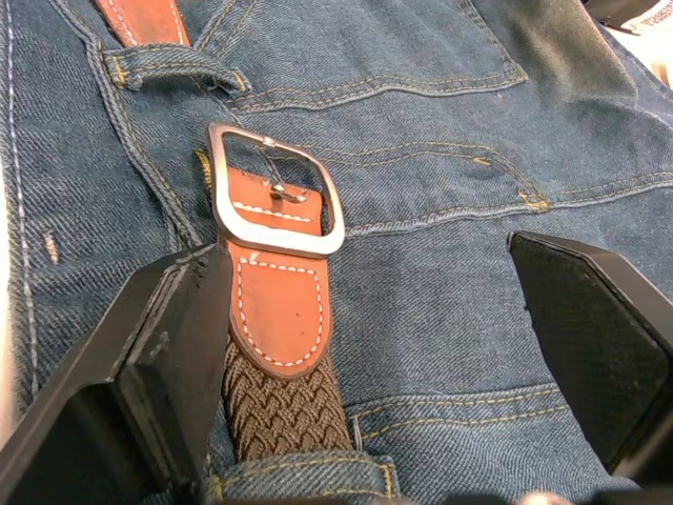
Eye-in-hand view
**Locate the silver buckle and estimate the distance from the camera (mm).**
(277, 189), 123 mm

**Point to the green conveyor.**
I'd need a view that shows the green conveyor, and this one doesn't.

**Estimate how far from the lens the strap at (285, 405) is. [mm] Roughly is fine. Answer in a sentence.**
I'd say 97 mm.

